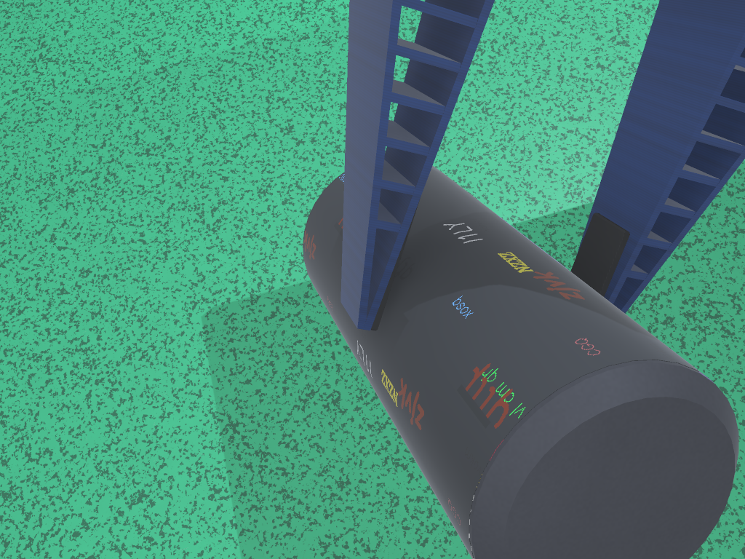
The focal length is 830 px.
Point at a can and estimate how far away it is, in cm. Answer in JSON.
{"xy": [532, 392], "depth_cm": 13.6}
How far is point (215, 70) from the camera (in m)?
1.618
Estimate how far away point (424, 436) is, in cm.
15.7
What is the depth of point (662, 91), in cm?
19.2
